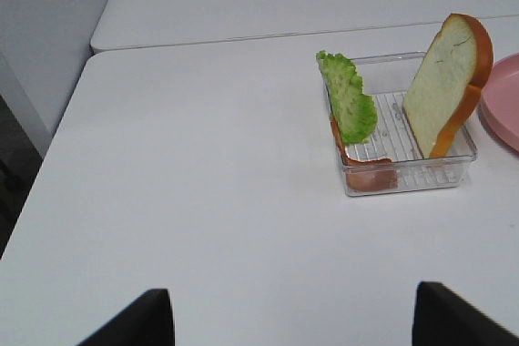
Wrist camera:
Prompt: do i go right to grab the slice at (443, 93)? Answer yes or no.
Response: Yes

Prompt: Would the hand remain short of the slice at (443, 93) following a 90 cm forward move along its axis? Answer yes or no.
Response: No

